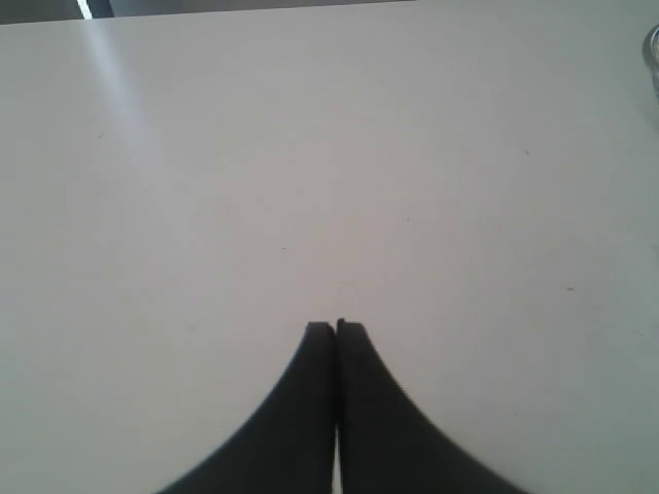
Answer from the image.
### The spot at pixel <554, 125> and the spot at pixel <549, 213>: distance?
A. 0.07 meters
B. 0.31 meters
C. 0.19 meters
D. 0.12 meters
D

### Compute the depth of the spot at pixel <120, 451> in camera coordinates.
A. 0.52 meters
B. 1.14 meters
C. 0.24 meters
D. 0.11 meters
C

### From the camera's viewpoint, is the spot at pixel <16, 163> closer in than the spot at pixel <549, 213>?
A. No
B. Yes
A

